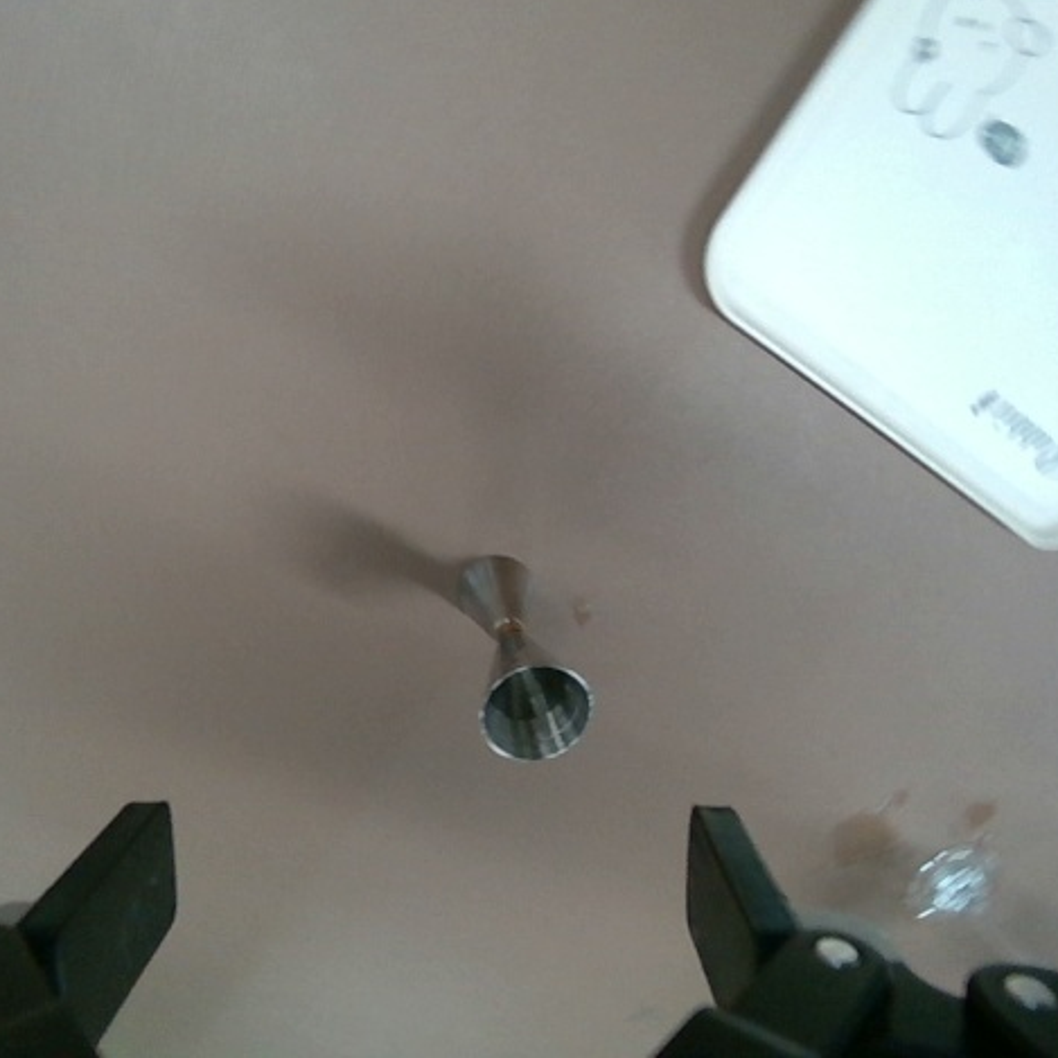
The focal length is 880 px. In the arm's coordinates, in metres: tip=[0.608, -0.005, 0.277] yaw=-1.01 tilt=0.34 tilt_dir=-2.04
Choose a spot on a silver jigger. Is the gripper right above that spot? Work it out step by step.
Silver jigger: at (540, 702)
Going straight down, the gripper lands at: (356, 446)
Error right in the picture ≈ 0.069 m
Error up in the picture ≈ -0.094 m
Picture right, in the arm's axes = (cos(yaw), sin(yaw)) = (cos(-1.01), sin(-1.01)) = (0.532, -0.847)
Picture up, in the arm's axes = (-sin(yaw), cos(yaw)) = (0.847, 0.532)
Move = error right × picture right + error up × picture up = 0.069 × (0.532, -0.847) + (-0.094) × (0.847, 0.532) = (-0.043, -0.108) m
Target = tip + move = (0.608, -0.005) + (-0.043, -0.108) = (0.565, -0.113) m
Length of the move = √((-0.043)² + (-0.108)²) = 0.116 m
Lined up (within 0.02 m)? 0.116 ≥ 0.02, so no
